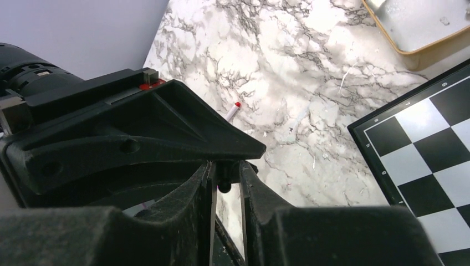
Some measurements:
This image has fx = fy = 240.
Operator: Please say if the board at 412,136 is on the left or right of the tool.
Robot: right
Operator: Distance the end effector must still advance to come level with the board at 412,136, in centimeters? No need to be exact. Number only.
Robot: 7
